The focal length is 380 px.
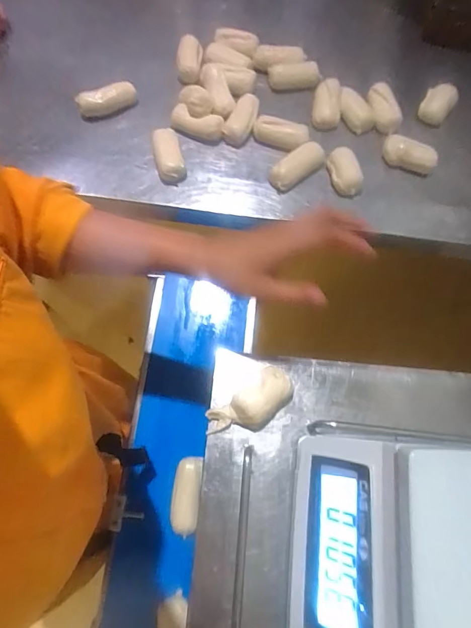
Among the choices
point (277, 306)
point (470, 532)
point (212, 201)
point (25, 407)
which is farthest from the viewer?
point (277, 306)

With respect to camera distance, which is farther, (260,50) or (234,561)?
(260,50)

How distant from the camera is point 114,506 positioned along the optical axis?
536 mm

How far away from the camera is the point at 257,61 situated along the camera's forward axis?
2.231 feet

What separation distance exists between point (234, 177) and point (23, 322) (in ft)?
1.568

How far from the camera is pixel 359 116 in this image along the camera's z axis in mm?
627

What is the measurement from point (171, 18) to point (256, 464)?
103.0 cm

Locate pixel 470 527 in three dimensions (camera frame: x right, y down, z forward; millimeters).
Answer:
(203, 185, 327)

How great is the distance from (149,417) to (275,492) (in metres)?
0.285

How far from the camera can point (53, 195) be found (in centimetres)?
35.7

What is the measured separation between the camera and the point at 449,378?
1.373ft

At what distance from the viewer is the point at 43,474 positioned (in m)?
0.210

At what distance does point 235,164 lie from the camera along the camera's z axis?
2.073 feet

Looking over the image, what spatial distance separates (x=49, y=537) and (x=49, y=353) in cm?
10.7

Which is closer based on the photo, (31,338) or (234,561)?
(31,338)

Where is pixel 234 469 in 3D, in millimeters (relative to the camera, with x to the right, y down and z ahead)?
(-1, 166, 403)

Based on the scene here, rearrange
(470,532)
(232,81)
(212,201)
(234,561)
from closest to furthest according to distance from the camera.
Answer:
(470,532)
(234,561)
(212,201)
(232,81)

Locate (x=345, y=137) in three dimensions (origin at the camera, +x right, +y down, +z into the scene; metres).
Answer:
(0.186, -0.299, 0.639)

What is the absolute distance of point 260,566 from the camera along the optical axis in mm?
368

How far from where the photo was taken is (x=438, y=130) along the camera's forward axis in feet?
2.017

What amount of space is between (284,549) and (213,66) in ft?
2.471

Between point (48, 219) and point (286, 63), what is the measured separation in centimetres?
52.1

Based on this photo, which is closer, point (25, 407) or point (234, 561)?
point (25, 407)
